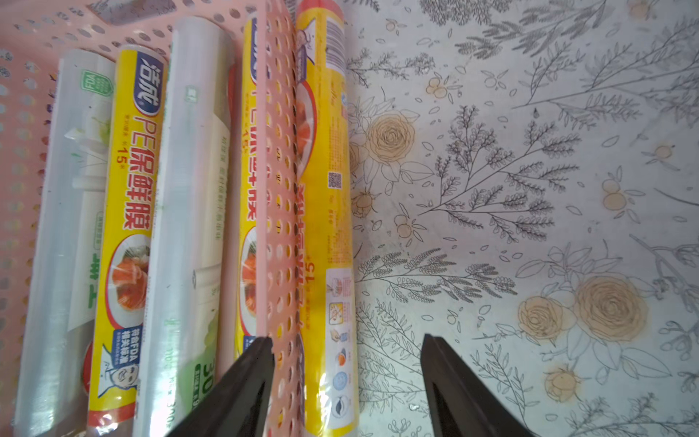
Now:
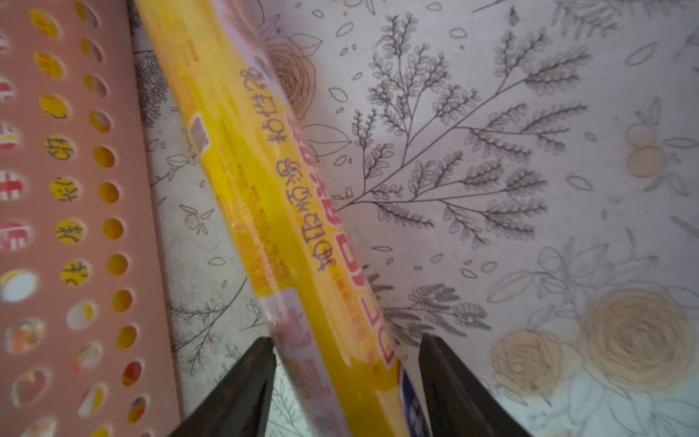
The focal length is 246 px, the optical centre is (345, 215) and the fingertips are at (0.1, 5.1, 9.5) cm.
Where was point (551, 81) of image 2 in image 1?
[557, 150]
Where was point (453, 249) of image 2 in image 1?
[495, 243]
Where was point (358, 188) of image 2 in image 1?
[436, 201]
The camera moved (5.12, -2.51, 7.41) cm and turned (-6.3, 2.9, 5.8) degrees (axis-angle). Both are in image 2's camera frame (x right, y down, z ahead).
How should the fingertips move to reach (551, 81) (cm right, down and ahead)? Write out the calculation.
In image 1: (557, 150)
Lens distortion: small
Corrected for the turn = (557, 150) rotated by (6.3, -2.9, -5.8) degrees = (535, 103)
Shift in y = 103 - 81 = 22 px
Pixels from centre = 103 - 215 = -112 px
Depth = (focal length × move down - pixels from centre × move ahead) / shift = (246 × (-2.51) - (-112) × 7.41) / 22 = (-617.46 - (-829.92)) / 22 = 212.46 / 22 = 9.7 cm
Right of the camera ≈ 8.2 cm
Down from the camera ≈ -5.0 cm
From the fingertips = (right, down, depth) - fingertips = (8.2, -5.0, 9.7) - (0.1, 5.1, 9.5) = (8.1, -10.1, 0.2) cm
Is that point where the fingertips would close? no
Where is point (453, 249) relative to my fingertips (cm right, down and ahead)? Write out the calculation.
In image 1: (495, 243)
Lens distortion: small
Corrected for the turn = (495, 243) rotated by (6.3, -2.9, -5.8) degrees = (479, 201)
Shift in y = 201 - 249 = -48 px
Pixels from centre = 201 - 215 = -14 px
Depth = (focal length × move down - pixels from centre × move ahead) / shift = (246 × (-2.51) - (-14) × 7.41) / (-48) = (-617.46 - (-103.74)) / (-48) = -513.72 / (-48) = 10.7 cm
Right of the camera = (x - centre x) × depth / focal length = (453 - 345) × 10.7 / 246 = 4.7 cm
Down from the camera = (y - centre y) × depth / focal length = (249 - 215) × 10.7 / 246 = 1.5 cm
From the fingertips = (right, down, depth) - fingertips = (4.7, 1.5, 10.7) - (0.1, 5.1, 9.5) = (4.6, -3.6, 1.2) cm
Is that point where the fingertips would close? no
